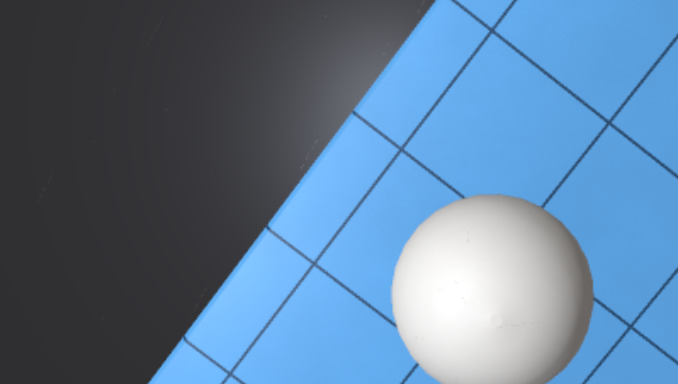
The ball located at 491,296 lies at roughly 18.9 centimeters from the camera.
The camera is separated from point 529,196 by 24.8 centimeters.
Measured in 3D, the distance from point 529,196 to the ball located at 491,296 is 7.2 centimeters.
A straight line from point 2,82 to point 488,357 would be 123.9 centimeters long.
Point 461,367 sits 19.7 centimeters from the camera.
